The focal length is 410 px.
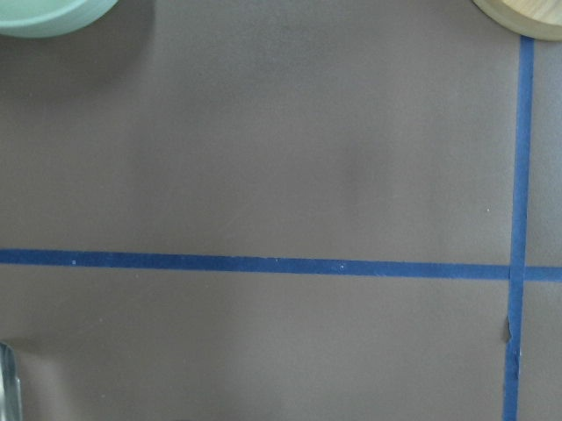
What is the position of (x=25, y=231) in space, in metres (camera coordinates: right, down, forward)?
(-0.160, 0.014, 0.252)

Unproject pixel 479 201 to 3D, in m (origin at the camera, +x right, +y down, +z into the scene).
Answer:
(0.131, -0.005, 0.271)

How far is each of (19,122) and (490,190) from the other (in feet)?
1.00

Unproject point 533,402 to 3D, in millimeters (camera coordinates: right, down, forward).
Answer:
(171, 131, 274)

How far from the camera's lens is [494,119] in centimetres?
27.1

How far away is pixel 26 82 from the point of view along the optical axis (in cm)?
25.2

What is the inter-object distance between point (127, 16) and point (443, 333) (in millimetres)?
290

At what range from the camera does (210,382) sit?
26.0 centimetres

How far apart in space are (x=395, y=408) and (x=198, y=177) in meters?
0.20

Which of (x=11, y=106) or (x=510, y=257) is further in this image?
(x=510, y=257)

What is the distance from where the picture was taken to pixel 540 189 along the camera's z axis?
27.3 centimetres

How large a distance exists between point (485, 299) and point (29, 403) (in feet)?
0.99

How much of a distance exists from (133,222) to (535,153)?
269mm

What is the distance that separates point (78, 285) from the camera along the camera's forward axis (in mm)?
254

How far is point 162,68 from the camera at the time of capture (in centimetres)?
25.7

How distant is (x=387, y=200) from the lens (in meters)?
0.27

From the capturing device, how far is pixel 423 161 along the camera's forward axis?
0.880 ft

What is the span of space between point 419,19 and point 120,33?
193 millimetres

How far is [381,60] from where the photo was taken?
0.27 metres
